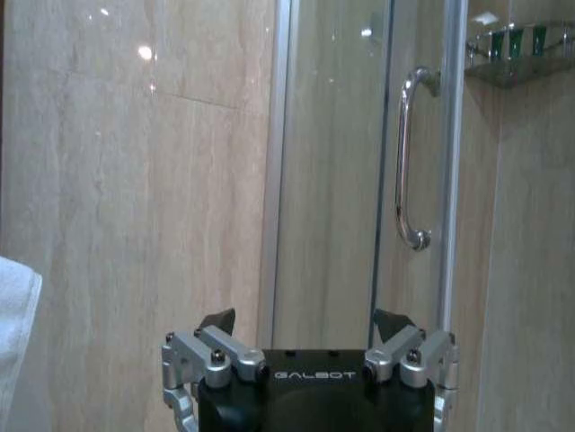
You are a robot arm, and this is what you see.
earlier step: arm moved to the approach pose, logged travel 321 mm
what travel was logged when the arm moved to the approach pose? the logged travel was 321 mm.
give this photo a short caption robot gripper at a glass shower door
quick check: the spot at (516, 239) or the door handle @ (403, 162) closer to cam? Looking at the spot at (516, 239) and the door handle @ (403, 162), the camera sits closer to the door handle @ (403, 162).
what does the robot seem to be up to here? probably reaching to open the shower door
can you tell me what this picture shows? a robot gripper faces a glass shower door with a shiny metal handle, with beige stone-look walls around it, a corner shelf holding small green bottles, and a bit of white towel at the left edge.
